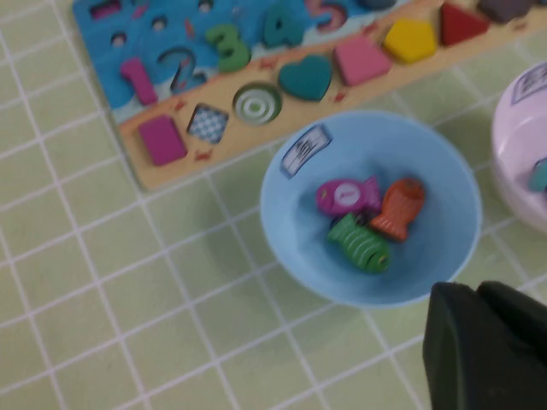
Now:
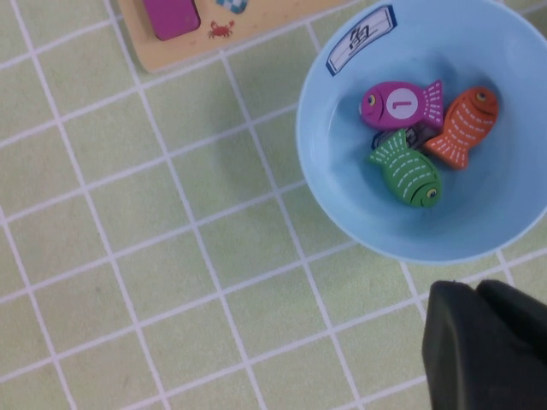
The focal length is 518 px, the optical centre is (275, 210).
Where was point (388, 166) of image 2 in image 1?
[343, 240]
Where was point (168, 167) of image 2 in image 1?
[166, 259]
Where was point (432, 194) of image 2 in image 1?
[383, 260]
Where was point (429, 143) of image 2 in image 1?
[373, 222]
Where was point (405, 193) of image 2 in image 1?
[361, 260]
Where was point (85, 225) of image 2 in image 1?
[97, 314]
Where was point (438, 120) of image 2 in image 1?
[378, 203]
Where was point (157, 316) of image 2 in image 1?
[160, 389]
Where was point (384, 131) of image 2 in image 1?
[338, 217]
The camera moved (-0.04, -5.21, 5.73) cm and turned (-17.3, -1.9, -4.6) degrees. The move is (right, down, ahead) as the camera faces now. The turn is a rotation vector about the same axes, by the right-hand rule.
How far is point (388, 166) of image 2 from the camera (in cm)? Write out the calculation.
Same point in image 1: (343, 240)
Lens distortion: small
With the camera's turn undone = (343, 240) rotated by (17.3, 1.9, 4.6) degrees = (367, 87)
Disparity in y = 87 − 166 = -79 px
Pixels from centre = 87 − 210 = -123 px
Depth = (focal length × move down − pixels from centre × move ahead) ÷ disparity = (518 × (-5.21) − (-123) × 5.73) ÷ (-79) = (-2698.78 − (-704.79)) ÷ (-79) = -1993.99 ÷ (-79) = 25.2 cm
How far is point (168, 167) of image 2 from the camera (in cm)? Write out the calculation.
Same point in image 1: (166, 259)
Lens distortion: small
With the camera's turn undone = (166, 259) rotated by (17.3, 1.9, 4.6) degrees = (185, 93)
Disparity in y = 93 − 167 = -74 px
Pixels from centre = 93 − 210 = -117 px
Depth = (focal length × move down − pixels from centre × move ahead) ÷ disparity = (518 × (-5.21) − (-117) × 5.73) ÷ (-74) = (-2698.78 − (-670.41)) ÷ (-74) = -2028.37 ÷ (-74) = 27.4 cm
